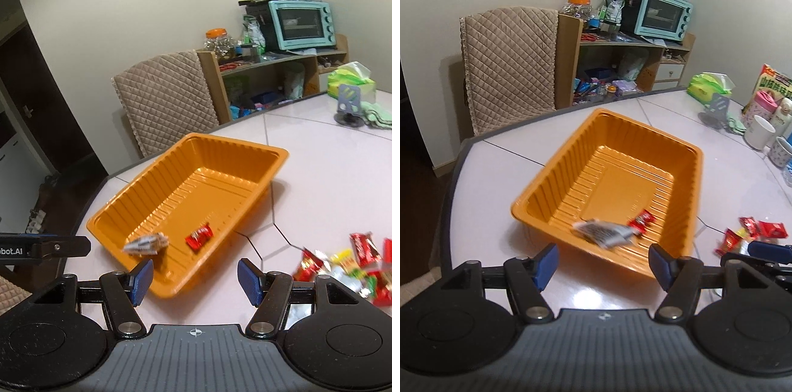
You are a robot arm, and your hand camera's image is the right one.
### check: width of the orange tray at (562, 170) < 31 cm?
Yes.

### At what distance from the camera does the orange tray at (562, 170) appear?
I'd estimate 32.1 cm.

